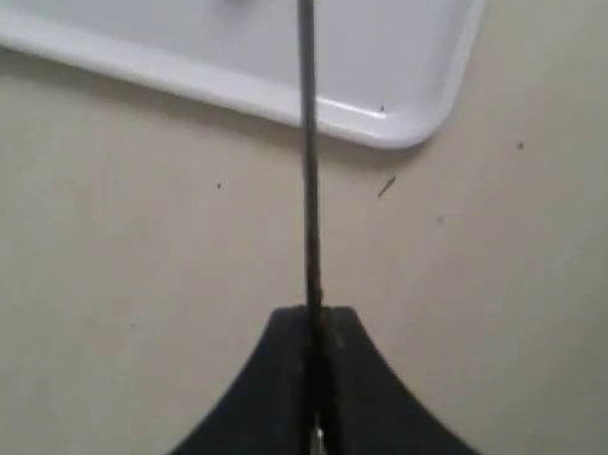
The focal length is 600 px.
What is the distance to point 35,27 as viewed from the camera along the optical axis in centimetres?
28.3

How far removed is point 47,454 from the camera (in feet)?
1.066

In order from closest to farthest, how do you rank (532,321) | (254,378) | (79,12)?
(254,378)
(79,12)
(532,321)

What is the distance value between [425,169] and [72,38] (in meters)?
0.181

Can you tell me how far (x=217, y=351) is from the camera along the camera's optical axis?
1.034 feet

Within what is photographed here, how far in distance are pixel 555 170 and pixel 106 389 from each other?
0.252 m

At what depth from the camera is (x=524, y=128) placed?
296 mm

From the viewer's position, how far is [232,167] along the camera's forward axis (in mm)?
298

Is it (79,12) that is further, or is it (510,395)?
(510,395)

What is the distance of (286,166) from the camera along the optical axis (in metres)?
0.298

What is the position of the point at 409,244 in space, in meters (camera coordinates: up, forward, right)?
(-0.008, 0.306, 0.053)

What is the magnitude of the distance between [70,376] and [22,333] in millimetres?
32

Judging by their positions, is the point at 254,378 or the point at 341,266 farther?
the point at 341,266

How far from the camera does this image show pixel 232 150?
29.6 cm

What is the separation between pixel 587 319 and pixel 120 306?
0.778ft

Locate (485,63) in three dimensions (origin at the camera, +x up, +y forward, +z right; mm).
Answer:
(79, 289, 87)

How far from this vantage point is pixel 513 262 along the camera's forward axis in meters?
0.308

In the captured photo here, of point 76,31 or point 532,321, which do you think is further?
point 532,321

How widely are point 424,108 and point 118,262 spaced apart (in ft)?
0.554

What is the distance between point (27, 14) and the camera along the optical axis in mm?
283

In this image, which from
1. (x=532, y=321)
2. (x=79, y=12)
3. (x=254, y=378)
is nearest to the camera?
(x=254, y=378)

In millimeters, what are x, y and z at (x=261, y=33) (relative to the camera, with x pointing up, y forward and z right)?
(93, 286, -20)

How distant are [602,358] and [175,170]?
0.237 metres
